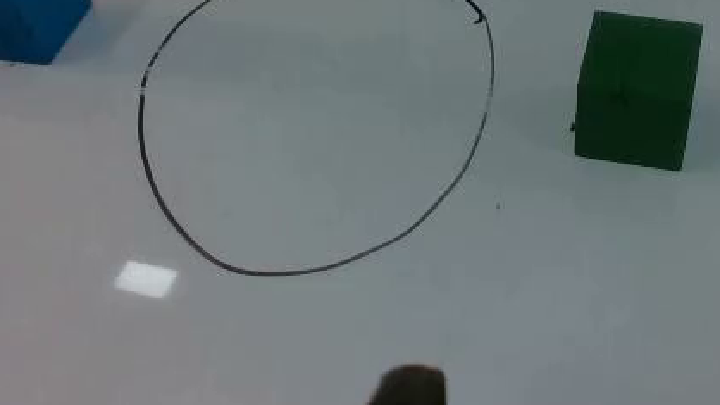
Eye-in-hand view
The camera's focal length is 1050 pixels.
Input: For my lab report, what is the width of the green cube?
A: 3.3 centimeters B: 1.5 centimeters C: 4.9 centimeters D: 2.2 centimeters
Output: C: 4.9 centimeters
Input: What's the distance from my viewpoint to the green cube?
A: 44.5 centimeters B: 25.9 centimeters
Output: A: 44.5 centimeters
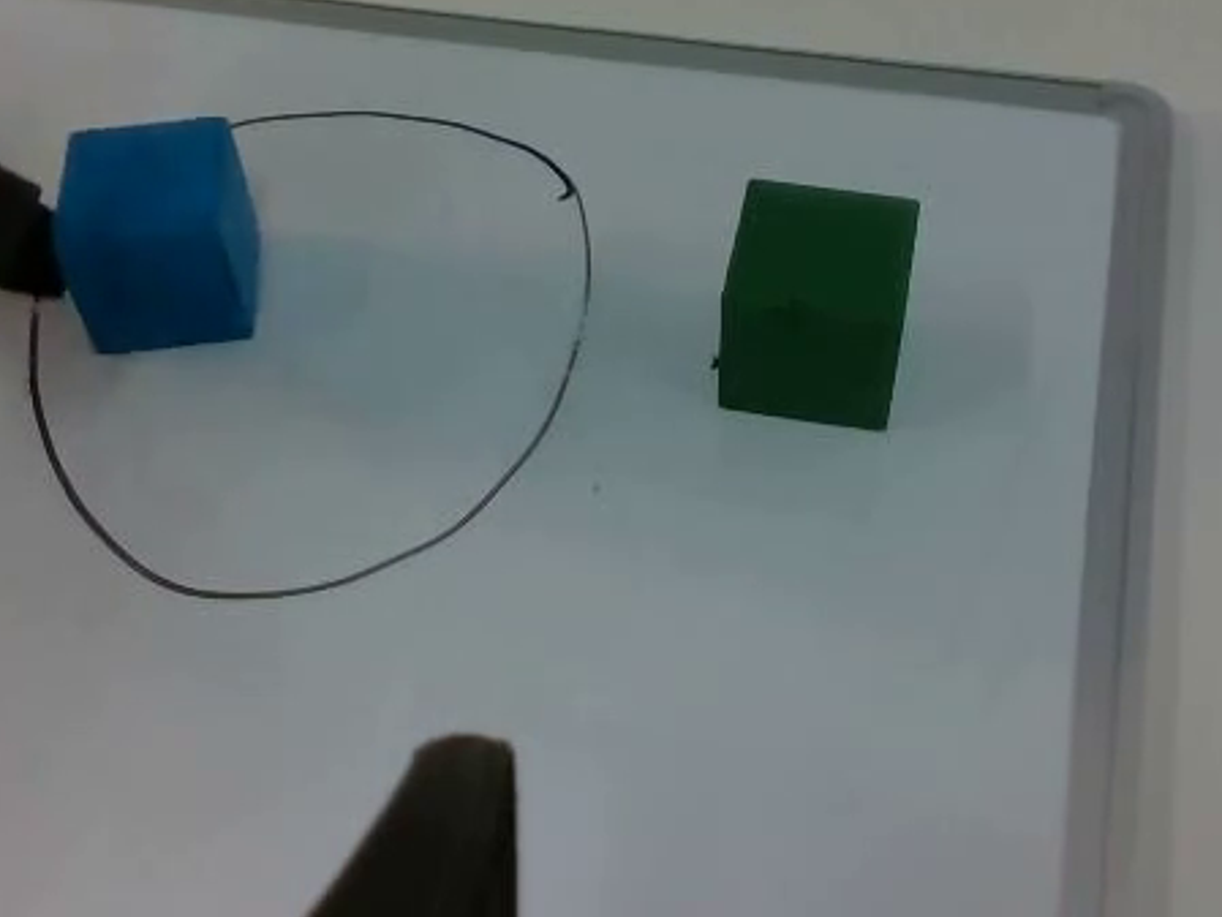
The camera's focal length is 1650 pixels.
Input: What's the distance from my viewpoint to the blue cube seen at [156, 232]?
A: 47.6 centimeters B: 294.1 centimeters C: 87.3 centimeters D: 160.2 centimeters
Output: A: 47.6 centimeters
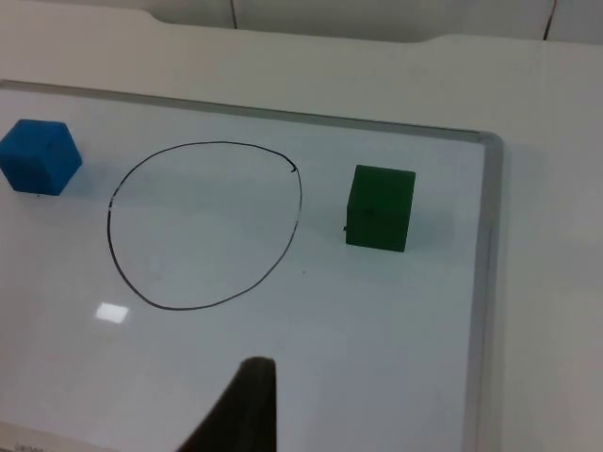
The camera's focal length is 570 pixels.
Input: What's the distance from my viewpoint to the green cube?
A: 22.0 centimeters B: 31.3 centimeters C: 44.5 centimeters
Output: C: 44.5 centimeters
